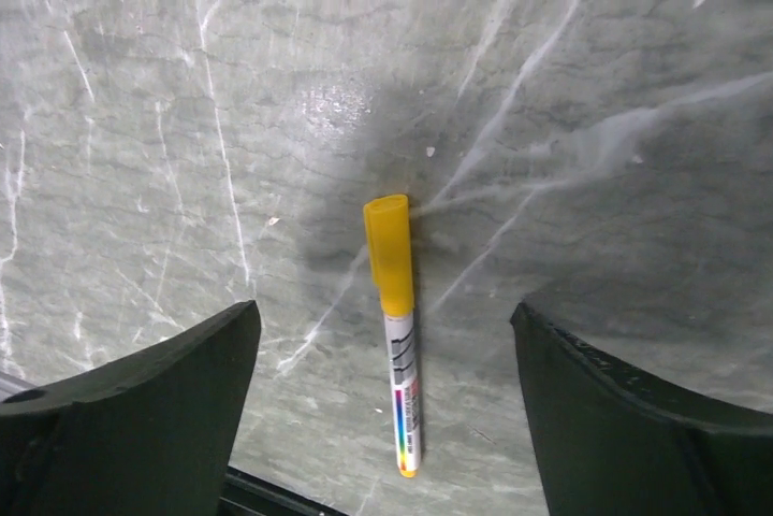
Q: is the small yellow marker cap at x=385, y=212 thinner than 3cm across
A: Yes
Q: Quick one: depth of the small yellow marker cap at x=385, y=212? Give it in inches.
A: The camera is 5.2in from the small yellow marker cap at x=385, y=212.
